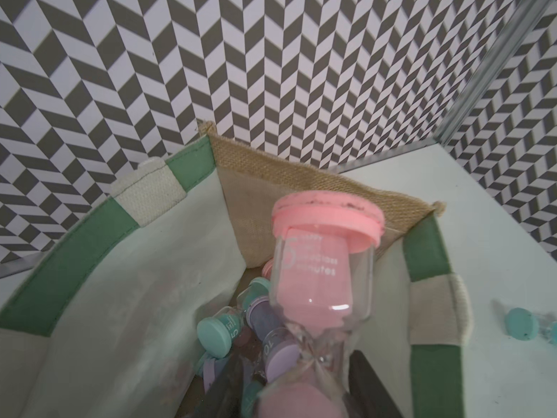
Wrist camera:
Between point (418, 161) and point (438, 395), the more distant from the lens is point (418, 161).
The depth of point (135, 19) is 235 mm.
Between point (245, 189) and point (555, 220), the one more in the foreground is point (245, 189).
